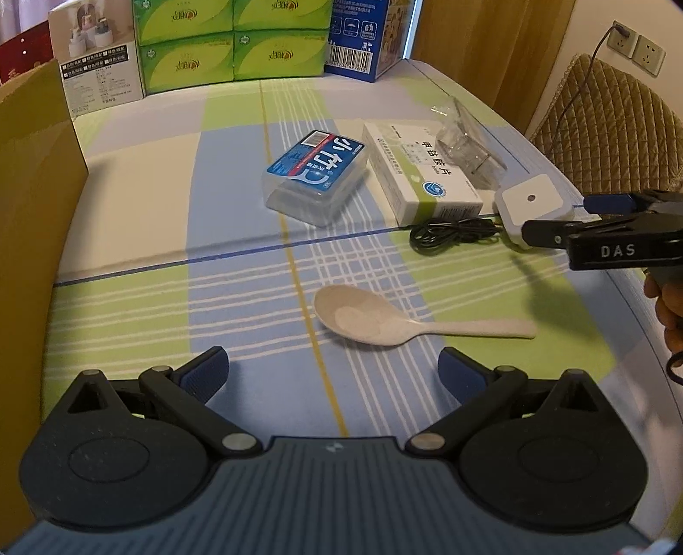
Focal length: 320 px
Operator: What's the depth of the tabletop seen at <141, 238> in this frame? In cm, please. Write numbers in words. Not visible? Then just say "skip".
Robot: Twenty centimetres
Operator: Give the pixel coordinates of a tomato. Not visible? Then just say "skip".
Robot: skip
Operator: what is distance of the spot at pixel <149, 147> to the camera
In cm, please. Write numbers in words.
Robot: Twenty-six centimetres
